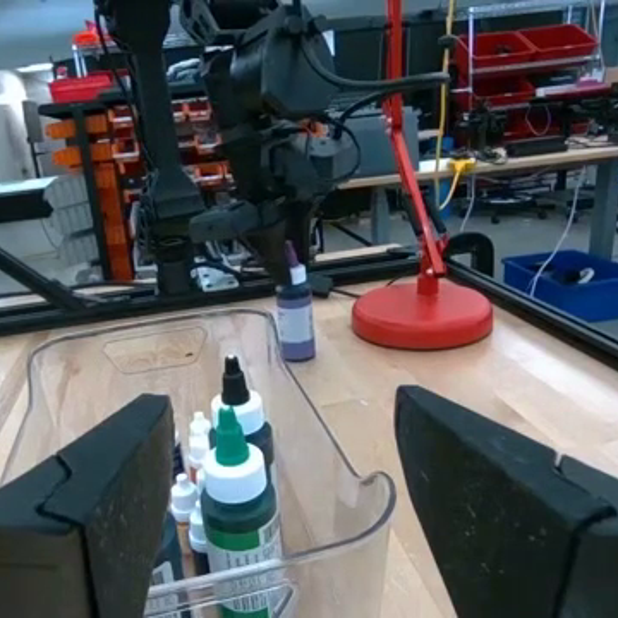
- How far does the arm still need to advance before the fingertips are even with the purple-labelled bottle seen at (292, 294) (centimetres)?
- I'd say 41.5 centimetres.
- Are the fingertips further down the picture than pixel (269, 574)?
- No.
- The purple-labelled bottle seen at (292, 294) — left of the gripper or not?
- no
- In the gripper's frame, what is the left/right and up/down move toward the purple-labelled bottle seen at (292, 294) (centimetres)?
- The gripper should go 4.6 centimetres to the right and 11.9 centimetres down.
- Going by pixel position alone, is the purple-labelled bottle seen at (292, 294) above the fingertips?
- Yes.
